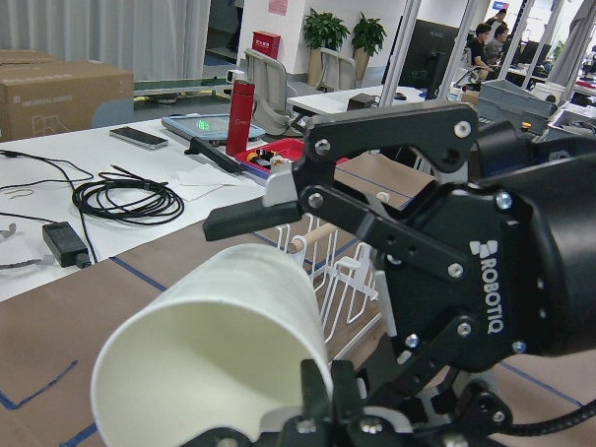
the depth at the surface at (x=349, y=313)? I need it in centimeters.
About 69 cm
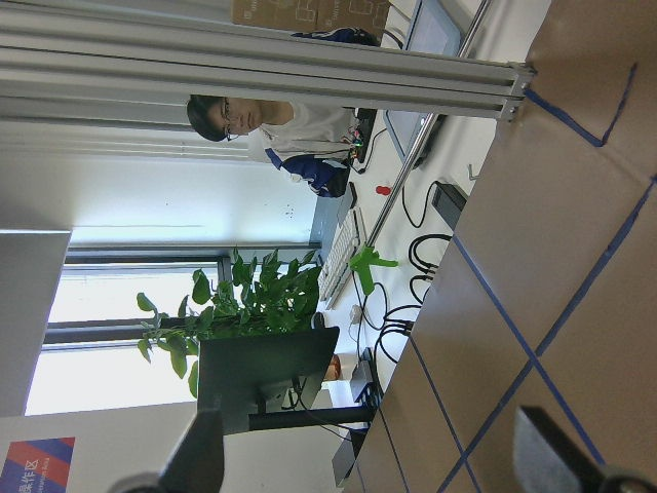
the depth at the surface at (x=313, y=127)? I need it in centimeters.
About 163 cm
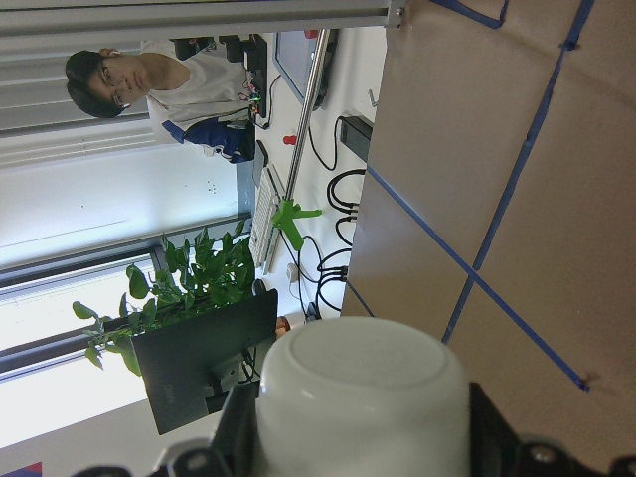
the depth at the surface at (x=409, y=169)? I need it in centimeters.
About 59 cm
